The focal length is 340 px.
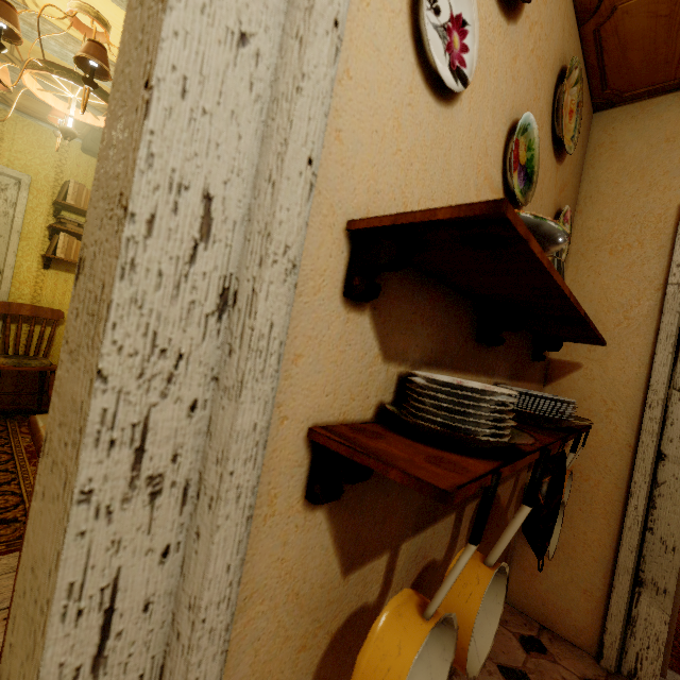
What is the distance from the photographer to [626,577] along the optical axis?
5.36 feet

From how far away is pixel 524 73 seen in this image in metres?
1.17

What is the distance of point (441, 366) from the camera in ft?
3.29

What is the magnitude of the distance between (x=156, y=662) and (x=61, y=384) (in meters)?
0.41

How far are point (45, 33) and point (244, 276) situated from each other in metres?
2.94

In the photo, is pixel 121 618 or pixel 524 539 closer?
pixel 121 618

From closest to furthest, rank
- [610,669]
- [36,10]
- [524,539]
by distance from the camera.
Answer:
[524,539] < [610,669] < [36,10]

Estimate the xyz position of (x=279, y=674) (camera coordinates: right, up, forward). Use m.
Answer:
(-0.12, -0.66, 0.67)

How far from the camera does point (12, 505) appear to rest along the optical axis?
2.01 m

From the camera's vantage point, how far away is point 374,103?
0.65m

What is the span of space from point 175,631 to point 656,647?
7.39 ft

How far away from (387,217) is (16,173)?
14.4 ft

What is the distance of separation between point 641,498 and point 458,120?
1.91 m

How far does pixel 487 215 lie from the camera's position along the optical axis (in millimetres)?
466

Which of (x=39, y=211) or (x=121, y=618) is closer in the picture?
(x=121, y=618)

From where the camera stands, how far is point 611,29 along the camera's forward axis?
1531mm

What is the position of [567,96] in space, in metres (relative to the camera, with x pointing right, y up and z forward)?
(1.03, 1.10, 1.53)

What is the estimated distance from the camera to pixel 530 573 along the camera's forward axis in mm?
1926

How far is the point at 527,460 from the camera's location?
0.73 metres

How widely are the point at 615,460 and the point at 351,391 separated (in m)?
1.81

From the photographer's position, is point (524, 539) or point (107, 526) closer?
point (107, 526)

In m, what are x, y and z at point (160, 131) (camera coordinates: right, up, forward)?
(-0.20, 0.24, 0.39)

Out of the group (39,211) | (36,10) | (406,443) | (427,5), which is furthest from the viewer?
(39,211)
